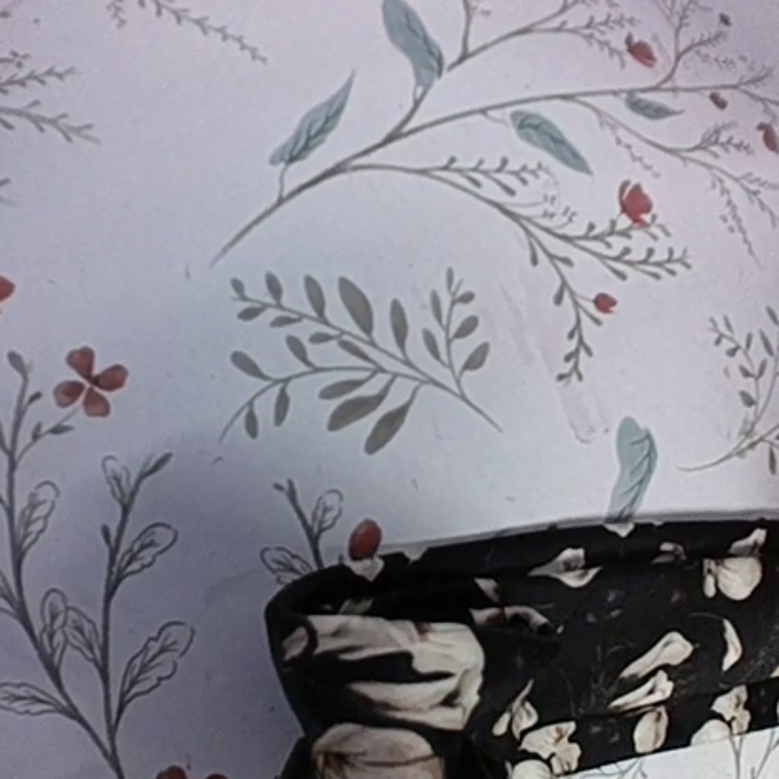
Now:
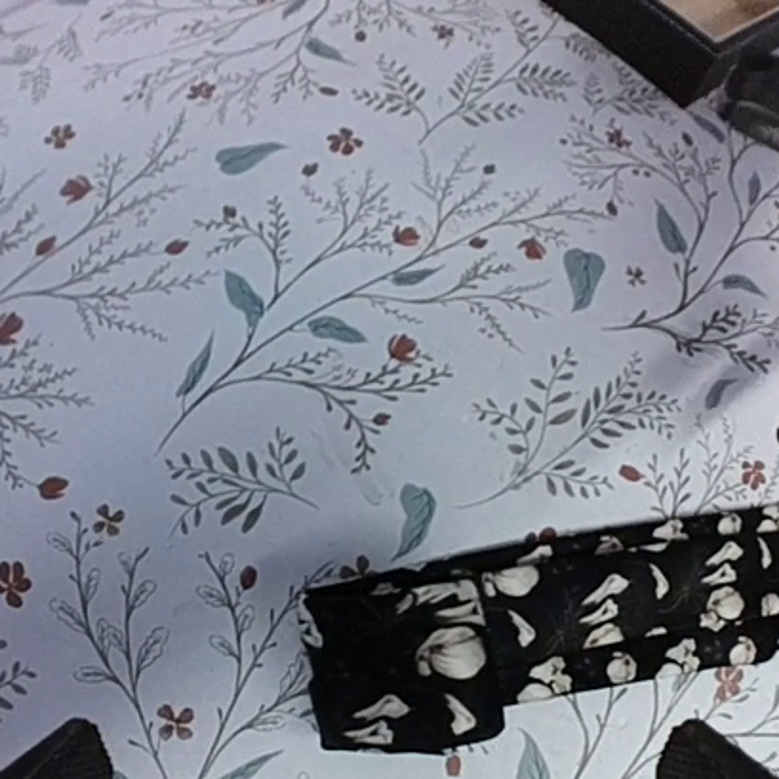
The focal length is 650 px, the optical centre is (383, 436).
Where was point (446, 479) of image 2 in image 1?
[673, 421]
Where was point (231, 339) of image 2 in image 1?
[384, 96]
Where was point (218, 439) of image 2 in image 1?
[341, 262]
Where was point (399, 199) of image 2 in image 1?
[631, 1]
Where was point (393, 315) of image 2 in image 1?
[626, 150]
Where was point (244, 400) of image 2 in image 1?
[397, 205]
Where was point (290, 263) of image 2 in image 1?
[487, 18]
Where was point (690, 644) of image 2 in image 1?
out of view
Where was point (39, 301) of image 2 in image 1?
out of view
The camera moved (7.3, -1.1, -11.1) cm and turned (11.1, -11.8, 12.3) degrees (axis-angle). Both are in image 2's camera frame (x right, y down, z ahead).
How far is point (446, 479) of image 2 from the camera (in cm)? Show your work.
In image 1: (673, 421)
Lens distortion: too large to triangulate
Depth by eye ~ 23.6 cm
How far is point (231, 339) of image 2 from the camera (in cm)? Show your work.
In image 1: (384, 96)
Lens distortion: too large to triangulate
Depth by eye ~ 24.5 cm
